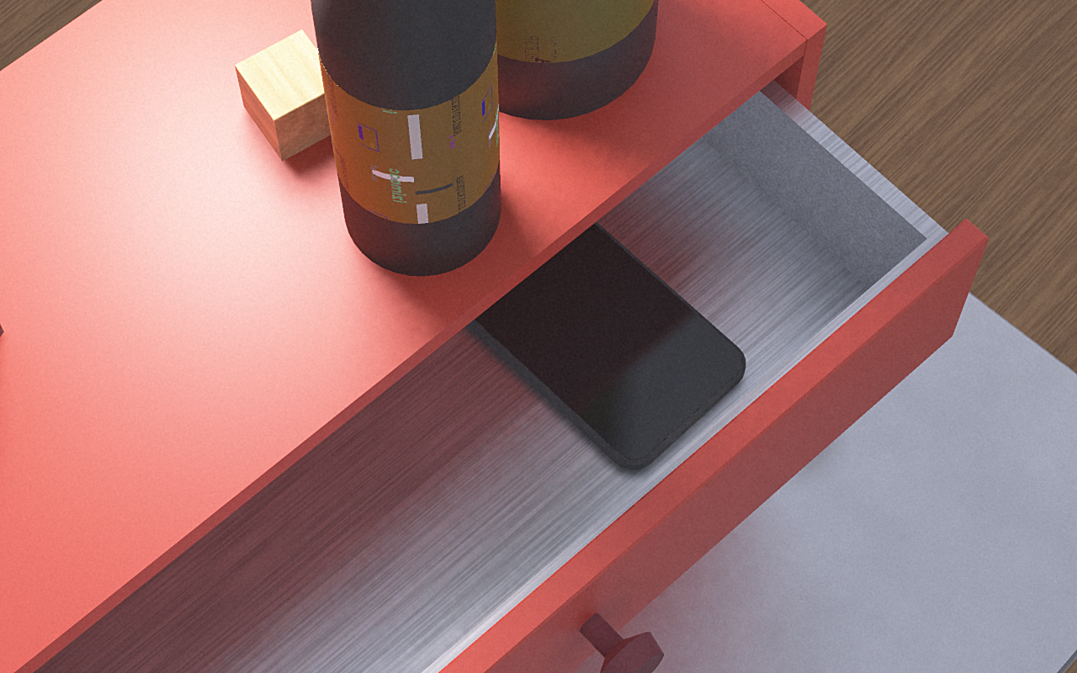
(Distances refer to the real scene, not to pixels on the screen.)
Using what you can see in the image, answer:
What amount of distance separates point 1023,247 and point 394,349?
5.186 ft

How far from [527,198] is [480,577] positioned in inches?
6.05

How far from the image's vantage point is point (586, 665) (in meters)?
1.19

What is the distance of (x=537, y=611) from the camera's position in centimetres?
78.0

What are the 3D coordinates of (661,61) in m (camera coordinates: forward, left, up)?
(0.868, -0.049, 0.108)

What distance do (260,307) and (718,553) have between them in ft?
1.52

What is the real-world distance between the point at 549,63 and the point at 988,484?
51.6 cm

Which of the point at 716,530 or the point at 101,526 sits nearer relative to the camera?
the point at 101,526

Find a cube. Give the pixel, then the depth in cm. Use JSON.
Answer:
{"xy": [286, 94], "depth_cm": 82.6}

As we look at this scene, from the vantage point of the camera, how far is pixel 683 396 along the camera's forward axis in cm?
90.1

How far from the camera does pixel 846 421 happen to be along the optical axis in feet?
2.93

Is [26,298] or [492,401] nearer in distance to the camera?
[26,298]

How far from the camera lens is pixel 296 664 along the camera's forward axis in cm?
85.9

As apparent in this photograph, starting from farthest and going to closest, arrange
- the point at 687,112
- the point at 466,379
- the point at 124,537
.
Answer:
the point at 466,379 > the point at 687,112 > the point at 124,537

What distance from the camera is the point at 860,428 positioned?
125.0 centimetres

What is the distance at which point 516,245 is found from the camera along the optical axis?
83.1 cm

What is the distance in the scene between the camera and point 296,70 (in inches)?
32.73

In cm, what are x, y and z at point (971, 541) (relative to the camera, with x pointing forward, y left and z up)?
(121.9, -24.0, -11.3)
